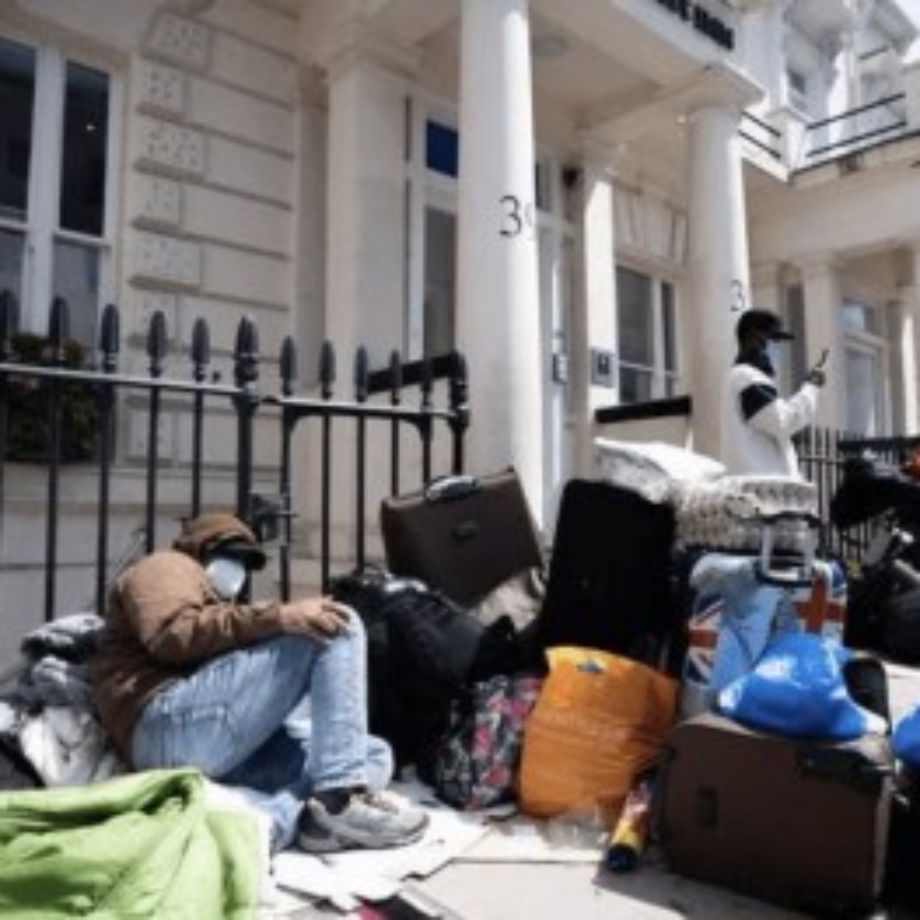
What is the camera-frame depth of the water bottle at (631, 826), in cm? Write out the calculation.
Edge pixels: (648, 779), (618, 873)
Physical span parallel to the image plane: about 29.9 cm
Apparent span = sqrt((648 - 618)^2 + (873 - 779)^2) = 99 px
Focal length: about 830 px
Depth = focal length * physical span / apparent span = 830 * 29.9 / 99 = 250.7 cm
